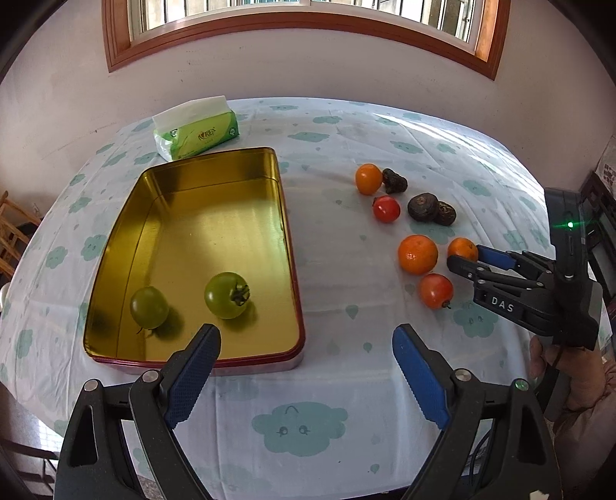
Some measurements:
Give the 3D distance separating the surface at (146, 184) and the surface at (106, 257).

about 125 mm

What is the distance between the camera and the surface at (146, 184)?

about 242 mm

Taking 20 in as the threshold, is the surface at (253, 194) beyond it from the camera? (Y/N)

N

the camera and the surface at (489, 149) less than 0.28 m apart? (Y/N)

N

